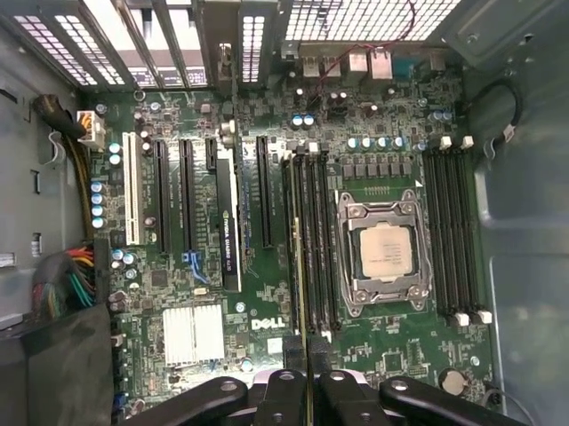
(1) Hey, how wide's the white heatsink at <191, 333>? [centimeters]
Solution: 4 cm
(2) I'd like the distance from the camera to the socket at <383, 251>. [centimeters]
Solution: 29 cm
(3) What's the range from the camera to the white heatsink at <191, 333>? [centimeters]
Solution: 27 cm
